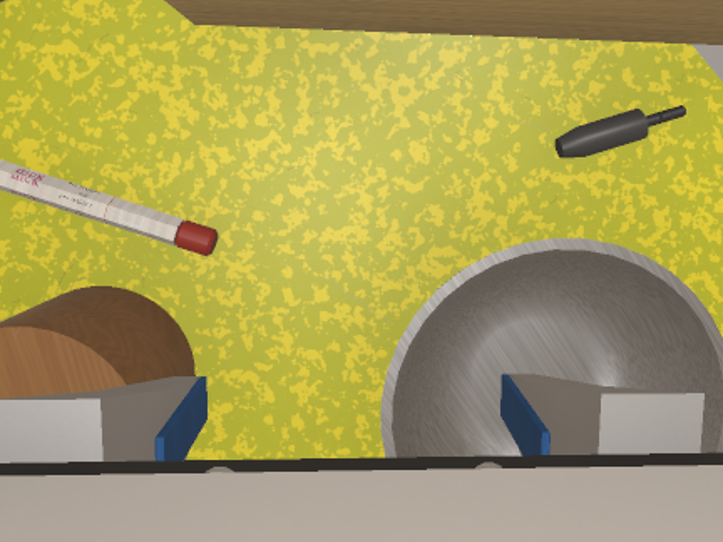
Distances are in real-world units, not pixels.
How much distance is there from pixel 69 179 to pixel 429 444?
0.136 m

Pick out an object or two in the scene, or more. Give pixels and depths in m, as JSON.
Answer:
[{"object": "pencil", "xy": [44, 189], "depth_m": 0.167}, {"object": "bowl", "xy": [554, 333], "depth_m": 0.180}, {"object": "cylinder", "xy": [41, 362], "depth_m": 0.140}, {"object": "plug", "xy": [611, 132], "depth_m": 0.162}]

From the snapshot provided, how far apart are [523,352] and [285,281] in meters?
0.079

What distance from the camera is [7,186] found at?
0.167 m

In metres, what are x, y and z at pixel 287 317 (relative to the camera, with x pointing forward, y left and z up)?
(0.183, 0.024, -0.014)

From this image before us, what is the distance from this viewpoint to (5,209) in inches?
6.93

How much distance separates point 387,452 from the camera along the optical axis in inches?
6.20

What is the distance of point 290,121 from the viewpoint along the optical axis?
6.72 inches

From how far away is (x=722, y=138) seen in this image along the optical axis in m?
0.171

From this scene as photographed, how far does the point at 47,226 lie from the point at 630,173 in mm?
182

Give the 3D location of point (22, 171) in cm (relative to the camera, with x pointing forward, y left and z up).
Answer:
(16.8, 9.9, 2.9)

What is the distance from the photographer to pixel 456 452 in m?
0.182

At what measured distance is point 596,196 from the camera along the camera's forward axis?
0.175 metres

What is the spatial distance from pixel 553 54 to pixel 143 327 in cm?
14.6

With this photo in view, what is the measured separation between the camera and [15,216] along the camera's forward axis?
0.177 m
